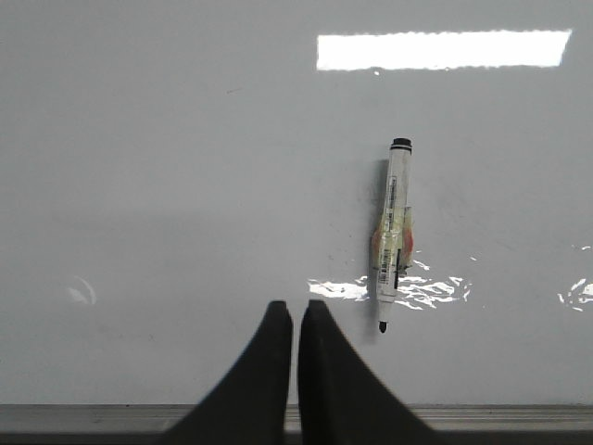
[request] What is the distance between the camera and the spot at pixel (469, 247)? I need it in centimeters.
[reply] 34.3
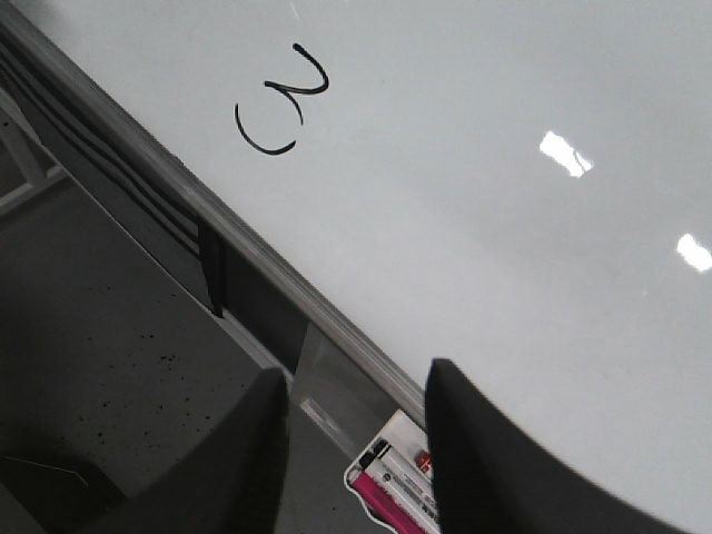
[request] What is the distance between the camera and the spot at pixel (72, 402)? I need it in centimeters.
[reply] 112.5
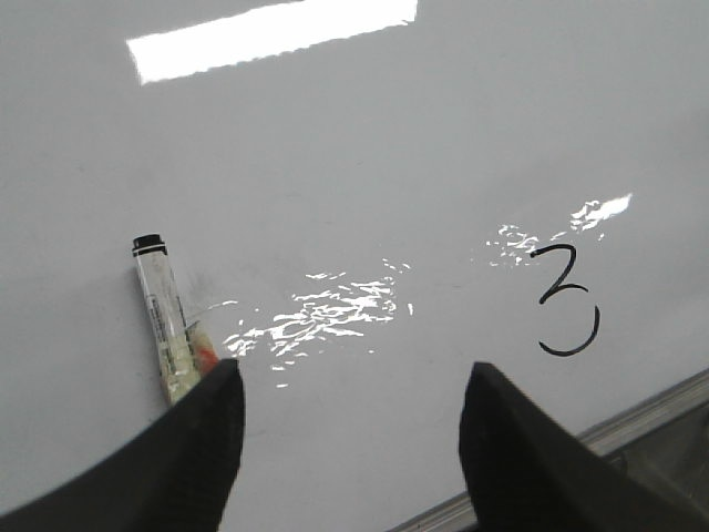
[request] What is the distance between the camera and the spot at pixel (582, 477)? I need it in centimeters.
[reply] 7.4
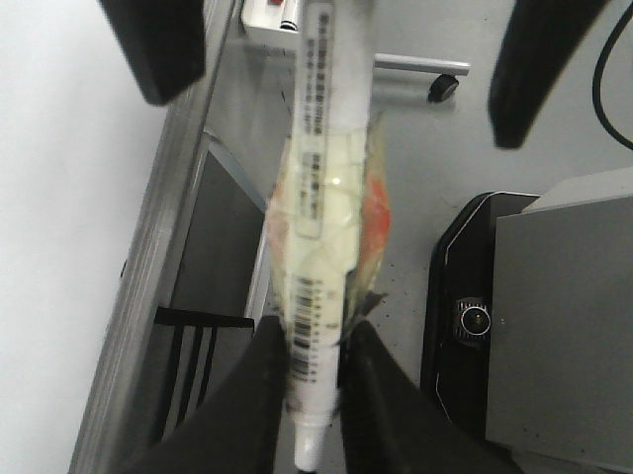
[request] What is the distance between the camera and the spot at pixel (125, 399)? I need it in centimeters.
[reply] 23.6
